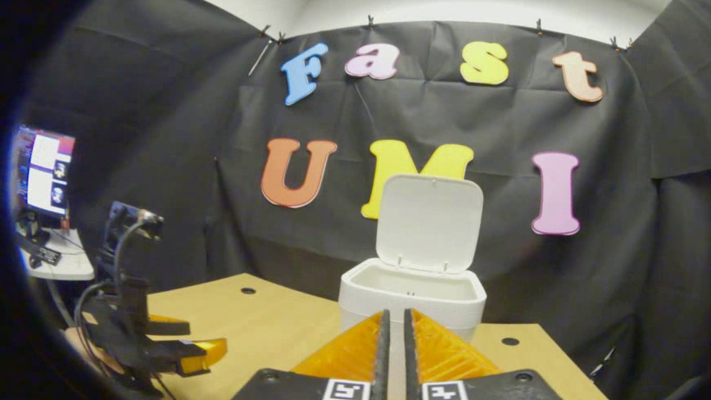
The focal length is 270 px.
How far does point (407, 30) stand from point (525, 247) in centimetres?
114.7

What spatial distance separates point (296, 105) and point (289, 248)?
680 millimetres

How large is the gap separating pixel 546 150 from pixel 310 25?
1.52 m

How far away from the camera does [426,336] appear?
0.11m

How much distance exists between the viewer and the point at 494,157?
74.9 cm

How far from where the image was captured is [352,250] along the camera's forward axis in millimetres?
875

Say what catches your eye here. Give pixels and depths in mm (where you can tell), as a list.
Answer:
- open bin (411, 295)
- table (268, 320): 660 mm
- monitor (43, 180)

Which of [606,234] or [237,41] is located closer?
[606,234]

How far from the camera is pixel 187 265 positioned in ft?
3.00

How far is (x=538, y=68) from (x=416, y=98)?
520 millimetres

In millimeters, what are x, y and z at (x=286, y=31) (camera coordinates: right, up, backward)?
(-525, 1242, -1352)

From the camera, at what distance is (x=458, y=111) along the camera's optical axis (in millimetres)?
817

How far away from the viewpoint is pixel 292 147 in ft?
3.29

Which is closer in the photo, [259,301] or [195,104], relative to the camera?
[259,301]

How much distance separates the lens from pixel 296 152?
1.01m

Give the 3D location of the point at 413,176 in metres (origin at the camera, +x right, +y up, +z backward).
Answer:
(0.106, 0.049, -0.471)

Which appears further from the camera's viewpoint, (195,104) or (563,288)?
(195,104)

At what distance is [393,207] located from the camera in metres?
0.49
